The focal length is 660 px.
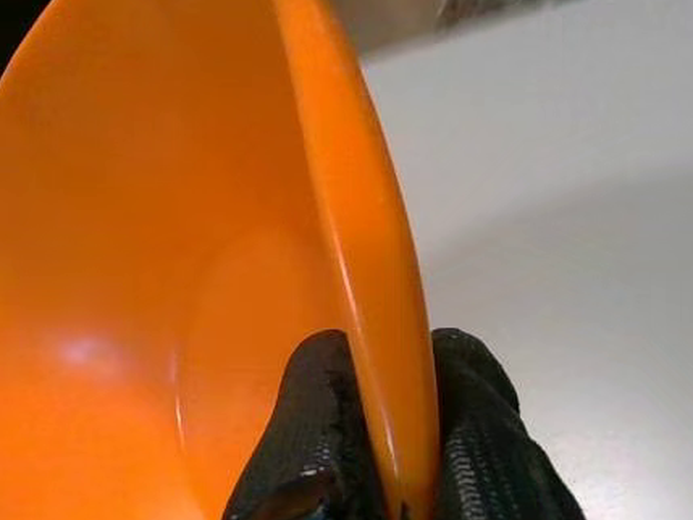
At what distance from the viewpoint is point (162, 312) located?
18.7cm

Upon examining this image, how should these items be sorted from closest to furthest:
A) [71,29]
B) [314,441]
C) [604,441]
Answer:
[314,441], [71,29], [604,441]

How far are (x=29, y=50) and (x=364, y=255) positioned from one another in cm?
13.3

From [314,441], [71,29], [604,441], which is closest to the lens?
[314,441]

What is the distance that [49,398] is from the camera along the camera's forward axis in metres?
0.190

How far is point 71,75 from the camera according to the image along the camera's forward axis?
16.2cm

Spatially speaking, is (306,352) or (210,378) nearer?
(306,352)

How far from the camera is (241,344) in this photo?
6.64 inches

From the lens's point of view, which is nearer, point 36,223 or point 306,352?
point 306,352

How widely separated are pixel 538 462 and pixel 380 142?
3.6 centimetres

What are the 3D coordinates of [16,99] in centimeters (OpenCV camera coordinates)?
(-8.7, -4.2, 17.1)

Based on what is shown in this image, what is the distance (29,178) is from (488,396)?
0.158 meters

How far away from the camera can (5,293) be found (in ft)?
0.627

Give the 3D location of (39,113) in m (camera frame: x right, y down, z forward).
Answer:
(-0.082, -0.039, 0.172)

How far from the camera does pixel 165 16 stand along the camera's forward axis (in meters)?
0.136

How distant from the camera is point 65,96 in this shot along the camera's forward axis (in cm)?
16.7

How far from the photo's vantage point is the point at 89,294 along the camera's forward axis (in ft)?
0.621

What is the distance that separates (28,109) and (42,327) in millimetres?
64

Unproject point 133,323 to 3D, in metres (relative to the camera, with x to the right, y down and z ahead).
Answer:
(-0.063, 0.019, 0.189)

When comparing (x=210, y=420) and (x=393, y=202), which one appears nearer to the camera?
(x=393, y=202)

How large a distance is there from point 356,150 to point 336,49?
1.3 centimetres

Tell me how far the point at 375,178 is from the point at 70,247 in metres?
0.145

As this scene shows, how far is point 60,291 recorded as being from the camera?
0.625 feet
